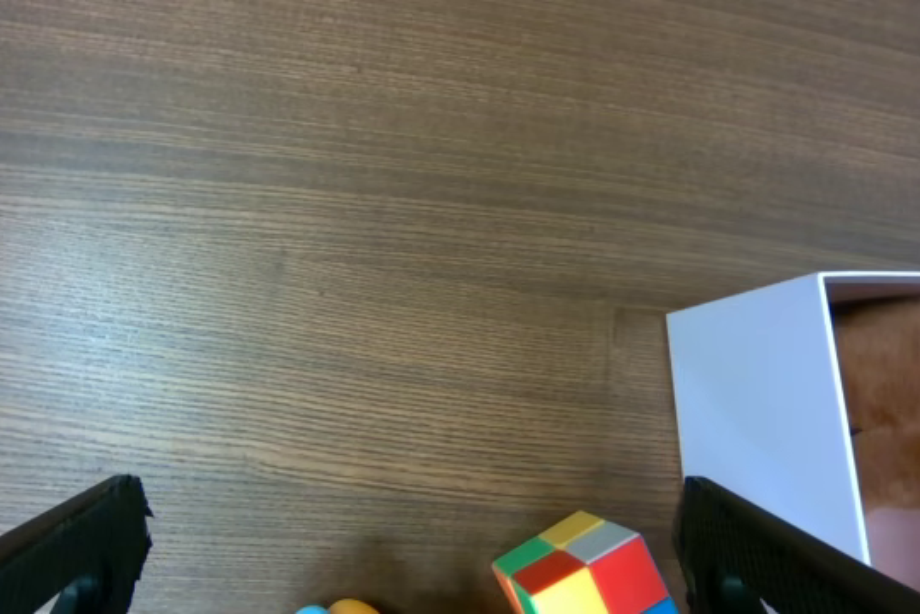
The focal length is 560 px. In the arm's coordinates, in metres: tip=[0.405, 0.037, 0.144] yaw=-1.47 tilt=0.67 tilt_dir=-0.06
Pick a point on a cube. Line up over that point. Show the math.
Cube: pixel (580, 570)
Going straight down, the gripper lands at: (365, 453)
Gap right in the picture ~ 0.077 m
Gap up in the picture ~ -0.039 m
Picture right, in the arm's axes = (cos(yaw), sin(yaw)) = (cos(-1.47), sin(-1.47)) = (0.101, -0.995)
Picture up, in the arm's axes = (-sin(yaw), cos(yaw)) = (0.995, 0.101)
Move = gap right * picture right + gap up * picture up = 0.077 * (0.101, -0.995) + (-0.039) * (0.995, 0.101) = (-0.031, -0.081) m
New position = tip + move = (0.405, 0.037) + (-0.031, -0.081) = (0.374, -0.044) m
Length of the move = sqrt((-0.031)**2 + (-0.081)**2) = 0.087 m
Lined up before moving (within 0.02 m)? 0.087 >= 0.02, so no
